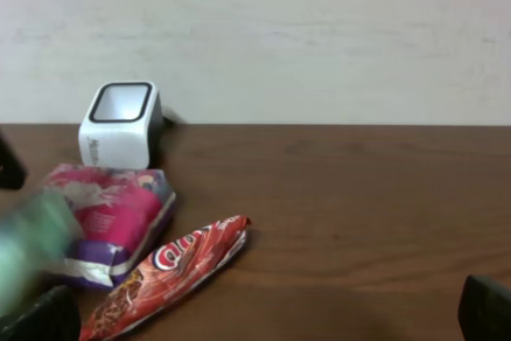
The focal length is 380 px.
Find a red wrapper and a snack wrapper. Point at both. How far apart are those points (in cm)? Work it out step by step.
Red wrapper: pixel (183, 262), depth ≈ 30.2 cm
Snack wrapper: pixel (120, 199), depth ≈ 33.1 cm
Offset in the image plane ≈ 7.8 cm
Depth offset = 33.1 - 30.2 = 2.9 cm
Total distance = √(offset in the image plane² + depth offset²) = √(7.8² + 2.9²) = 8.3 cm
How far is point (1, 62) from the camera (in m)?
0.593
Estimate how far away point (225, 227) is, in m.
0.339
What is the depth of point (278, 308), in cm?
29.9
